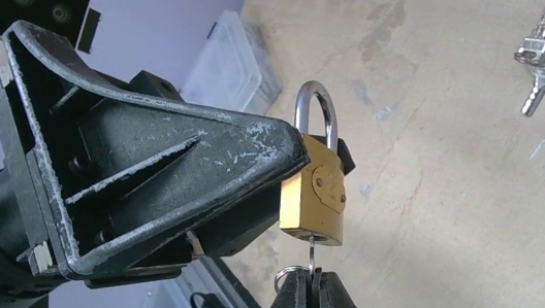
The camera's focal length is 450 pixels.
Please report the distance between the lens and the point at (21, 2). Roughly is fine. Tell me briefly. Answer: Estimated at 21 cm.
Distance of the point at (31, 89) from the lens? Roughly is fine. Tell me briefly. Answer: 17 cm from the camera.
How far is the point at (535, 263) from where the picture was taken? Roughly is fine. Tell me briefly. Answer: Roughly 26 cm from the viewpoint.
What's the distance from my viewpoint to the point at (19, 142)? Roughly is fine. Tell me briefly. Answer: About 18 cm.
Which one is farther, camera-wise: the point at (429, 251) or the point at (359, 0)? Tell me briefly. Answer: The point at (359, 0) lies farther out.
